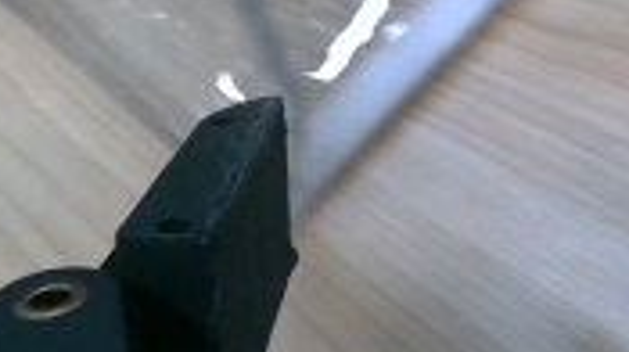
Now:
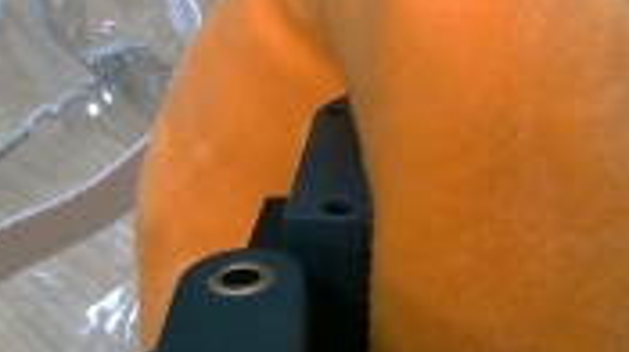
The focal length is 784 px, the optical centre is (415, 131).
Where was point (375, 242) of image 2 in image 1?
on the gripper
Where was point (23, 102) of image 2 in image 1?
out of view
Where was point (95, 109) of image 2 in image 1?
out of view
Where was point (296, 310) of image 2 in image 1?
on the gripper
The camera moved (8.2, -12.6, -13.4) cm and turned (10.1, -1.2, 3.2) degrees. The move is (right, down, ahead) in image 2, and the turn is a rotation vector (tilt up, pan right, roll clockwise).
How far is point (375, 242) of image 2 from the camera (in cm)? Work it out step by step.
Same point in image 1: it moves with the camera, so can't triangulate
Depth ≈ 7.7 cm
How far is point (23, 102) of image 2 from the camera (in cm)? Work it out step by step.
Same point in image 1: out of view, so can't triangulate
Depth ≈ 44.8 cm
